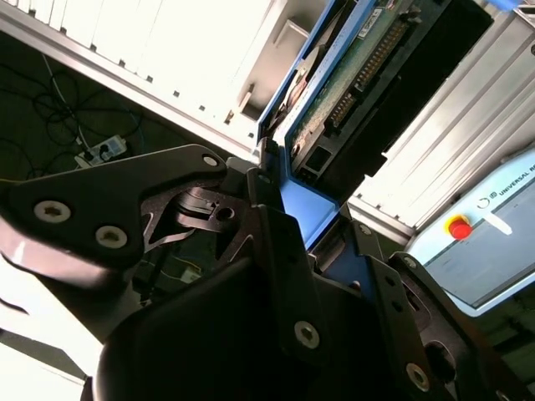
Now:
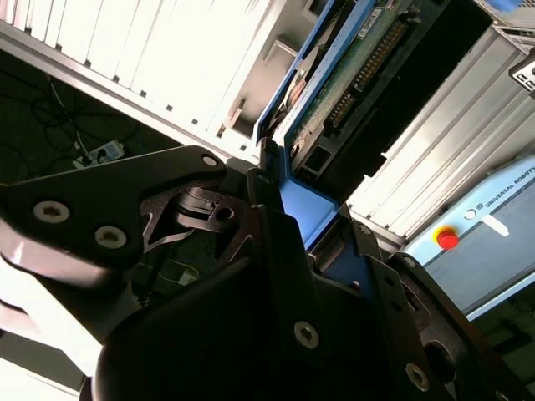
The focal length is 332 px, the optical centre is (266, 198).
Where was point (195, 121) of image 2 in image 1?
[202, 107]
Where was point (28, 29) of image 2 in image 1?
[32, 11]
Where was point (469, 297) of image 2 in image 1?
[478, 291]
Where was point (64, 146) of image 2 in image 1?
[66, 142]
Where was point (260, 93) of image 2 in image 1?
[269, 78]
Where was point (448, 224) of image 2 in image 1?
[461, 213]
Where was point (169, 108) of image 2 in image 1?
[176, 94]
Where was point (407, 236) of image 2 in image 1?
[417, 226]
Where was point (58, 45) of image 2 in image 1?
[62, 28]
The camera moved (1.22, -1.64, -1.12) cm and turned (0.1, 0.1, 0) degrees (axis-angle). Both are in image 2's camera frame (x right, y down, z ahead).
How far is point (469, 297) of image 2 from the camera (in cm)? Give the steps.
Match in image 1: (478, 291)
Lens distortion: small
With the camera's turn undone = (478, 291) rotated by (-0.1, -0.1, 0) degrees = (477, 292)
Parallax in x = 477 − 469 = 8 px, too small to triangulate
Depth by eye ≈ 60.4 cm
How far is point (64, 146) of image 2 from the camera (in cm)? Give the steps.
Match in image 1: (66, 142)
Lens distortion: small
With the camera's turn undone = (66, 142) rotated by (-0.1, -0.1, 0) degrees = (65, 143)
Parallax in y = 143 − 146 = -3 px, too small to triangulate
Depth by eye ≈ 138.2 cm
